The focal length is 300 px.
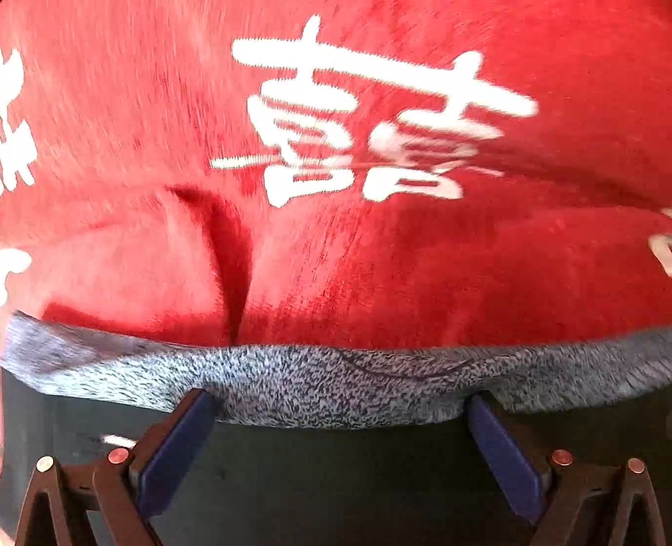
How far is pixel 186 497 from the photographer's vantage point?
0.10 m

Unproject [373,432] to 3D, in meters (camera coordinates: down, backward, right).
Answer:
(0.058, -0.101, 0.014)

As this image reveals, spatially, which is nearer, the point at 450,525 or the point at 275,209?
the point at 450,525

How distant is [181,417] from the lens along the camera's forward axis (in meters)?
0.08

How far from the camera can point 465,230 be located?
6.26 inches

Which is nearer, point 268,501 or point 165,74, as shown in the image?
point 268,501

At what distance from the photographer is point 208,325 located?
0.15 m

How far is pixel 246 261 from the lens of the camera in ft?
0.59

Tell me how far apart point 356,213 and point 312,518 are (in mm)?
163

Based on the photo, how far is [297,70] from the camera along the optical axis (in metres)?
0.12

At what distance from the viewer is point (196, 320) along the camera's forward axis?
0.16 meters

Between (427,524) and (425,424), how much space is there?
4.3cm

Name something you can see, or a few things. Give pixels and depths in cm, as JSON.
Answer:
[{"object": "raised wrinkle", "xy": [223, 263], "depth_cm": 17.2}, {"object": "grey knit waistband", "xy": [345, 385], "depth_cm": 10.3}, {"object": "red blanket", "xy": [384, 272], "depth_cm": 15.6}, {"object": "black pants", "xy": [336, 499], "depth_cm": 9.1}]

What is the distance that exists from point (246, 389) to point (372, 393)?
4.8cm

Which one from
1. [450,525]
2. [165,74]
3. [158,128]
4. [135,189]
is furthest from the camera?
[135,189]

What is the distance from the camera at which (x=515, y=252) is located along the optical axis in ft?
0.45

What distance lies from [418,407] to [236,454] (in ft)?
0.25

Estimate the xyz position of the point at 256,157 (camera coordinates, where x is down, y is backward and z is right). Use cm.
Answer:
(-7.4, -17.8, -4.9)
